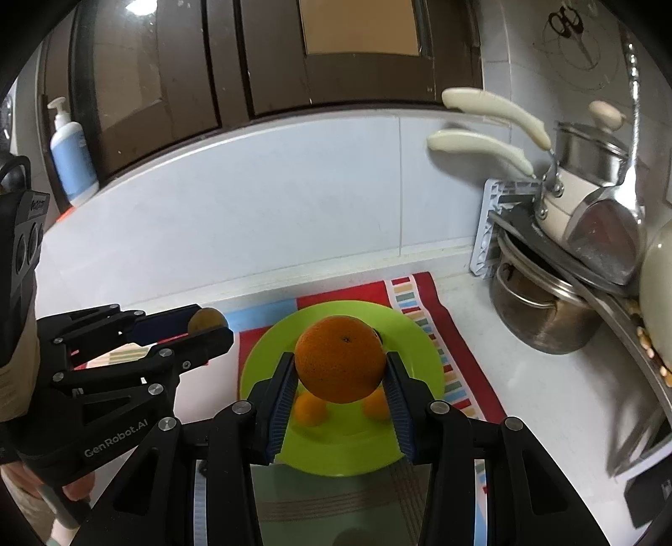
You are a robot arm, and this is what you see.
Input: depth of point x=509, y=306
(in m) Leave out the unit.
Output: 0.287
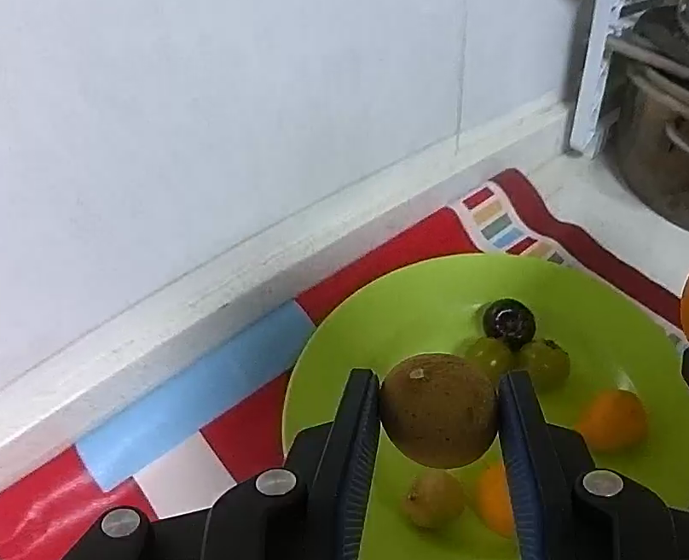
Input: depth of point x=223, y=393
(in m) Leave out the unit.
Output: 0.286
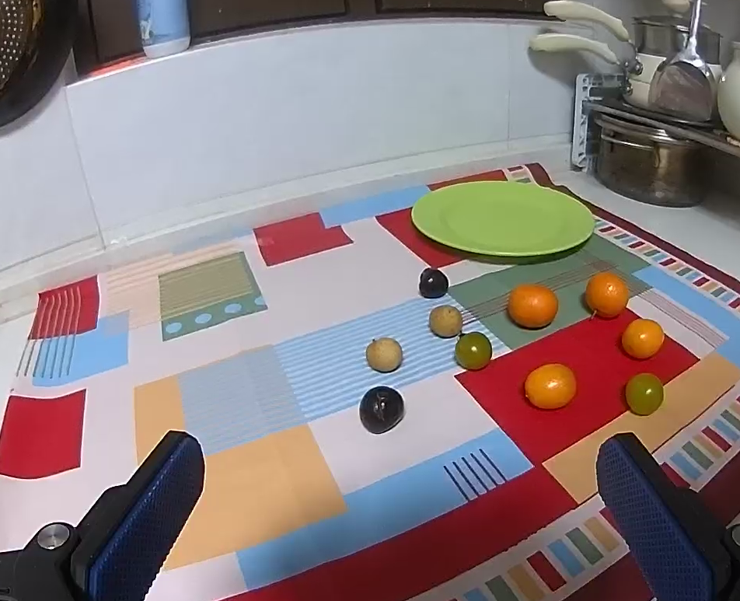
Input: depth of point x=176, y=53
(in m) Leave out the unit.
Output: 0.471
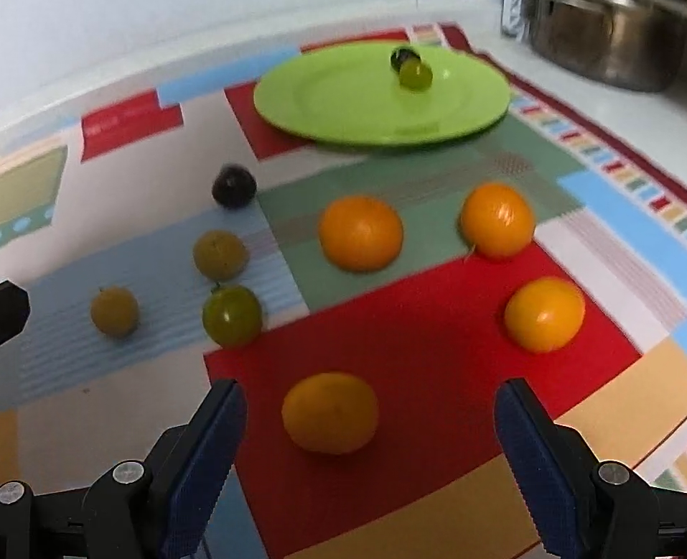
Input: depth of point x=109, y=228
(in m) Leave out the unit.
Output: 0.275
